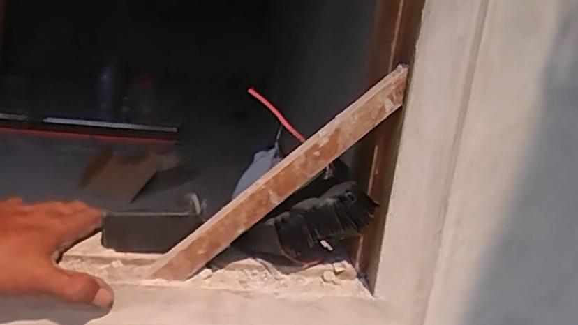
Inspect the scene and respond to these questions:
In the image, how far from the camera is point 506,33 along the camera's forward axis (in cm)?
38.9

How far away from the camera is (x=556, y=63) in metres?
0.409

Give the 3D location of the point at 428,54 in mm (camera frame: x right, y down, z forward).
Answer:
(106, -82, 388)

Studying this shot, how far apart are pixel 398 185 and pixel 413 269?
0.236 feet

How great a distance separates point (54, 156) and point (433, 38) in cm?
254.4

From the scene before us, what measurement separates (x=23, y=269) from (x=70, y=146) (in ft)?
8.261

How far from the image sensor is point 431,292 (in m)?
0.434

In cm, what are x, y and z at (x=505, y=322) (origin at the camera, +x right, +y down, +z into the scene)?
(19.7, 14.5, 46.5)

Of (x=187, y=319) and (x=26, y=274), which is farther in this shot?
(x=187, y=319)

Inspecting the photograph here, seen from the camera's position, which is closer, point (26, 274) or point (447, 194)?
point (26, 274)

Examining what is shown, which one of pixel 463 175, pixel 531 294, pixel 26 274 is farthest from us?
pixel 531 294

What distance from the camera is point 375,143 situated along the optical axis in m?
0.439

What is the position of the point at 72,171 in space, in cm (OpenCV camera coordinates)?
(-109.2, 4.4, 257.9)

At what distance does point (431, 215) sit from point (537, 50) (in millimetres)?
154

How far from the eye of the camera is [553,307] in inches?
18.32

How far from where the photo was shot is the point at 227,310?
1.374 ft

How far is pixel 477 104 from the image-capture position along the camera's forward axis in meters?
0.404

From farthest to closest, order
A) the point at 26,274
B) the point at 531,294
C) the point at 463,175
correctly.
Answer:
the point at 531,294
the point at 463,175
the point at 26,274

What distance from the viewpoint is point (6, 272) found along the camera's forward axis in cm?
36.8

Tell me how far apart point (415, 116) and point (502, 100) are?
7.3 cm

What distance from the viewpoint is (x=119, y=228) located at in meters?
0.430

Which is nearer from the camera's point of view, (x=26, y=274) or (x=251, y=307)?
(x=26, y=274)

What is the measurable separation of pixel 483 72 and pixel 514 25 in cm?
4.1
